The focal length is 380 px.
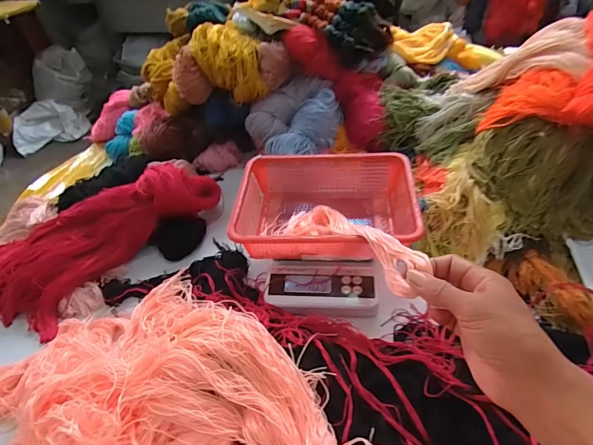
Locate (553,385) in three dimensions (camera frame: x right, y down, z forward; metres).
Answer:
(0.173, 0.109, 0.256)

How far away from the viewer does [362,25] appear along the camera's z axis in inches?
27.50

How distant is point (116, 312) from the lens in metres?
0.540

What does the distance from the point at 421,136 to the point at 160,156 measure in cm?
51.3

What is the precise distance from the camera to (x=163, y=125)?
0.752m

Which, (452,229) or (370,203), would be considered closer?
(452,229)

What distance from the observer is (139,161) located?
666 mm

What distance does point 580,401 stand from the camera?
24.6 cm

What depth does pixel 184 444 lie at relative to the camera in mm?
369

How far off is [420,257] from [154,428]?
1.009 feet

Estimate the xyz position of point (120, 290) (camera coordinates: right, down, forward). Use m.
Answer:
(-0.262, 0.102, 0.567)

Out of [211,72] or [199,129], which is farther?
[199,129]

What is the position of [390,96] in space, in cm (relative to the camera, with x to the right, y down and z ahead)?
(17.6, -23.7, 71.4)

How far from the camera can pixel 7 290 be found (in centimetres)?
53.7

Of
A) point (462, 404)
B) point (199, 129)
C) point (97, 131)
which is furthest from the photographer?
point (97, 131)

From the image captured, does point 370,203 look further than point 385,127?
No

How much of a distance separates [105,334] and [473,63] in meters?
0.900

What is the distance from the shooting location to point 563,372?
25.6 cm

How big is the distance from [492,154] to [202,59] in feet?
1.661

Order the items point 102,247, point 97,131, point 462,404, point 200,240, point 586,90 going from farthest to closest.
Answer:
point 97,131 > point 200,240 > point 102,247 > point 586,90 > point 462,404

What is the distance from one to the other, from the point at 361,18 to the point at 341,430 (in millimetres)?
661

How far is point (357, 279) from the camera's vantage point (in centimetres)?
51.3

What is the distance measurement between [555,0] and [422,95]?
72.73 inches
